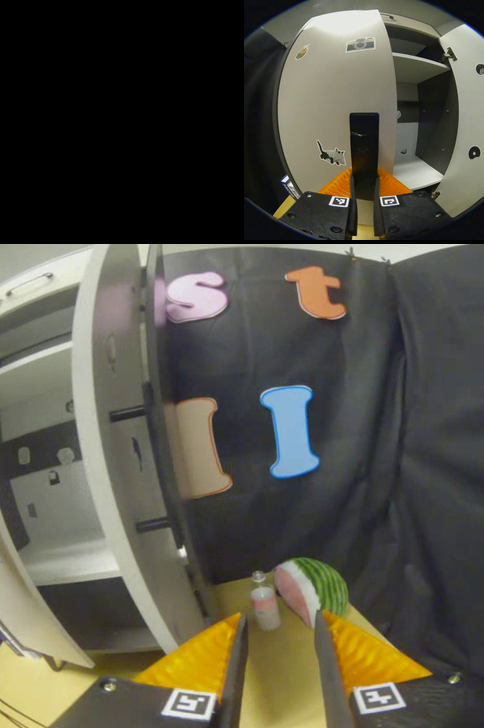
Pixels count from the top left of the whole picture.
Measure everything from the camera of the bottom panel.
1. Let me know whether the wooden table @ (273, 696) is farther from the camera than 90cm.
no
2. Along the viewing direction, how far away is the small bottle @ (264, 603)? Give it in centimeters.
That's 65.4cm.
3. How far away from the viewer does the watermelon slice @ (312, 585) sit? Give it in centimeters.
The camera is 64.6cm from the watermelon slice @ (312, 585).
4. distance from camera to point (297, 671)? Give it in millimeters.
Looks like 507mm.
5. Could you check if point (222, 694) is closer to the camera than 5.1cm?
no
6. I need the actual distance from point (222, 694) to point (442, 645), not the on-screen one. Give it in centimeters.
118.3cm or so.
